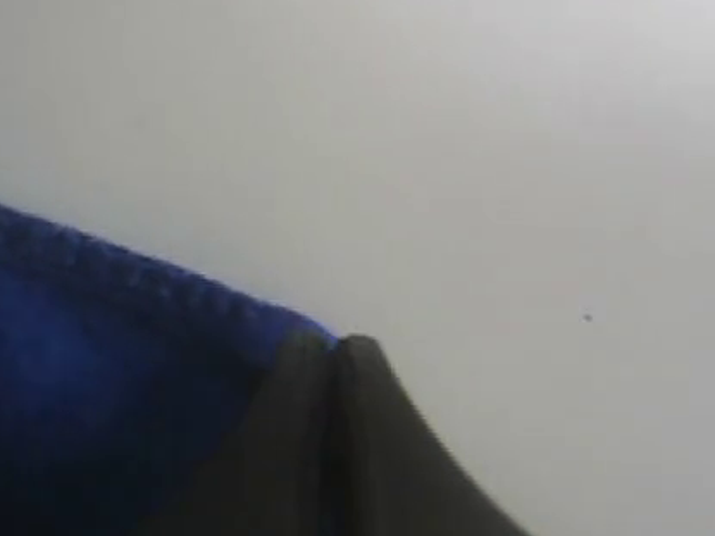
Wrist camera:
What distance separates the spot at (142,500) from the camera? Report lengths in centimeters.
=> around 12.6 centimeters
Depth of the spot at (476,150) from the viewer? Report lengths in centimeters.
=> around 15.9 centimeters
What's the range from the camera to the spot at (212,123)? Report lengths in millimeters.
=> around 132 millimeters
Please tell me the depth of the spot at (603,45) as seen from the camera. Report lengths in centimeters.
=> around 17.2 centimeters
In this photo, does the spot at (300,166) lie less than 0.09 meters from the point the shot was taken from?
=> no
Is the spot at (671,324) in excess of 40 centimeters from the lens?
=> no
